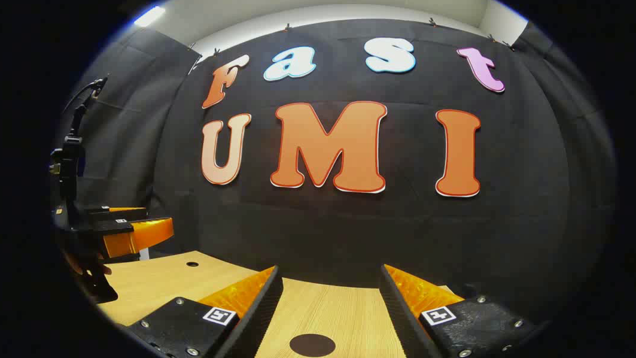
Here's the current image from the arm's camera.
Input: Please tell me the depth of point (390, 108) as seen from the camera. Report lengths in meters.
Output: about 0.543 m
Input: Please tell me the depth of point (188, 81) as seen from the camera. Report lengths in meters.
Output: about 0.875 m
Input: Please tell me the depth of point (310, 127) as seen from the camera. Report lengths in meters.
Output: about 0.613 m
Input: Please tell me the depth of point (221, 103) as seen from the camera. Report lengths in meters.
Output: about 0.788 m
Input: Please tell me the depth of point (392, 76) as seen from the camera. Report lengths in meters.
Output: about 0.558 m
